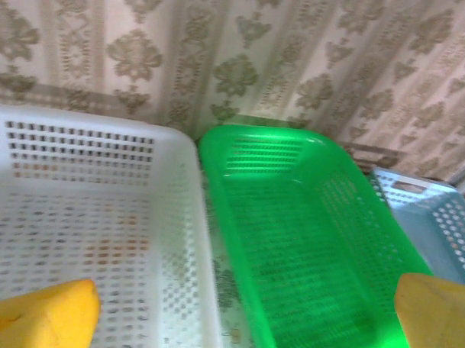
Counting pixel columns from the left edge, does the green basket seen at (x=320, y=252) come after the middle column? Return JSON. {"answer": "yes"}
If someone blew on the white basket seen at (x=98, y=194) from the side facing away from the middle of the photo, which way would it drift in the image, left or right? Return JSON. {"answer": "right"}
